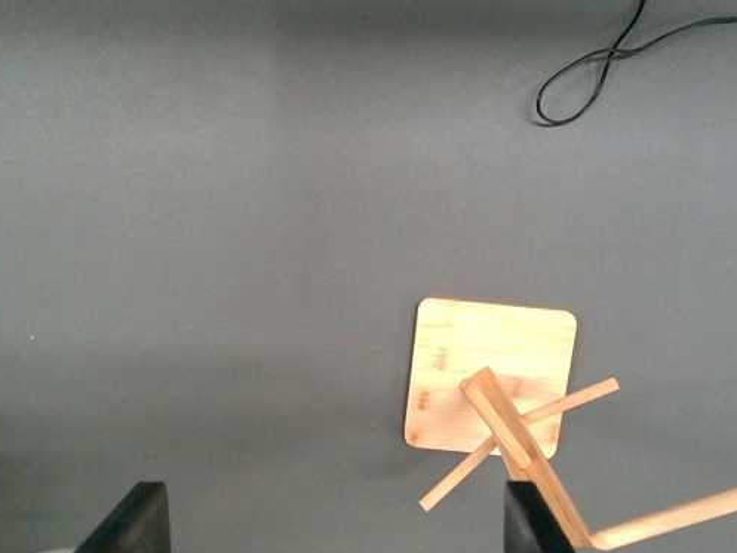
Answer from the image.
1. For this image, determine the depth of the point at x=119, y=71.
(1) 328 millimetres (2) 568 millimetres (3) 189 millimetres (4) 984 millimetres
(2) 568 millimetres
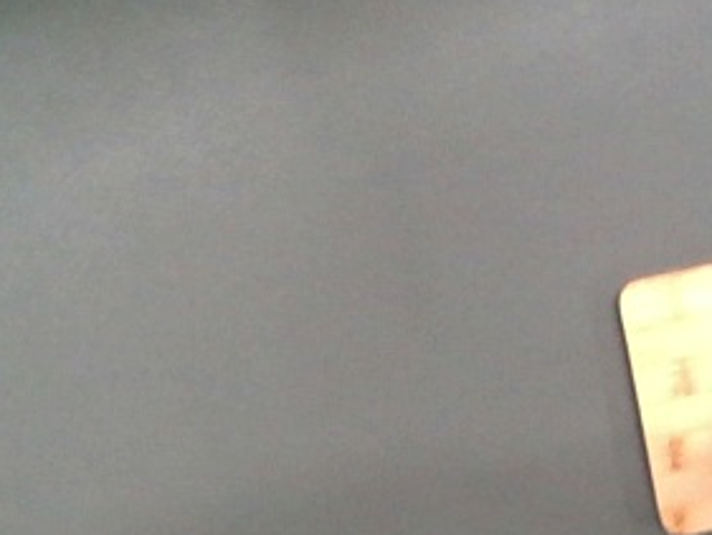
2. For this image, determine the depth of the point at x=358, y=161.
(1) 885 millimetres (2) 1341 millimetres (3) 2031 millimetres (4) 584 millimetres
(4) 584 millimetres
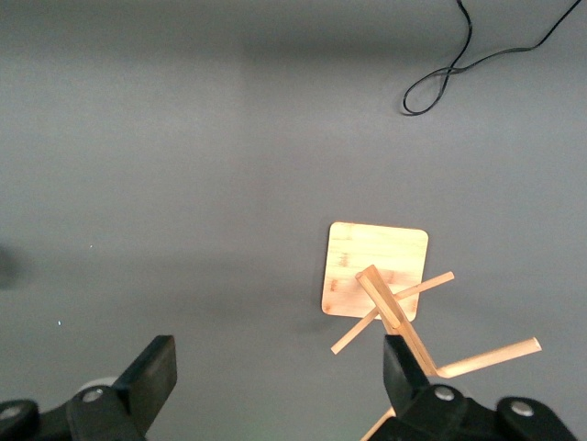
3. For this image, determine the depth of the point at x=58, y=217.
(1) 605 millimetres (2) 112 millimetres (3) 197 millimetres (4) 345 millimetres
(1) 605 millimetres
